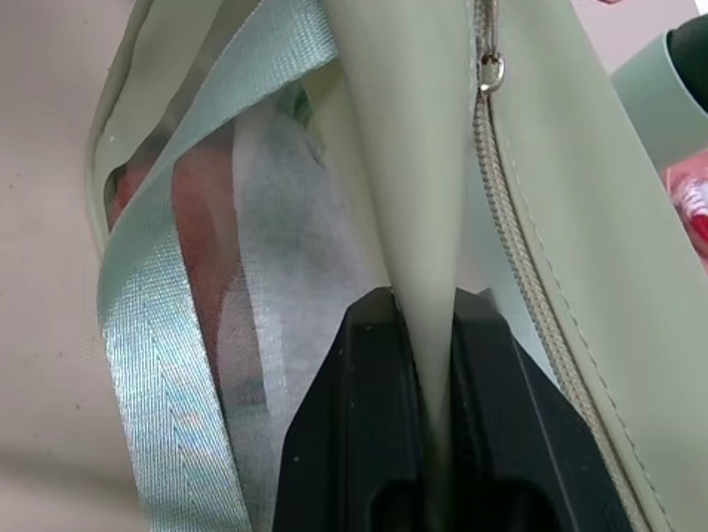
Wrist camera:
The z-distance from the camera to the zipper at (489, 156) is 3.8 in.
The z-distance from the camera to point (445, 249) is 3.2 in.
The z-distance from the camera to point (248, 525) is 5.1 in.
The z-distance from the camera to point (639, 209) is 4.2 in.
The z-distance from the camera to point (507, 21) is 4.4 in.
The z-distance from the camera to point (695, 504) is 3.5 in.
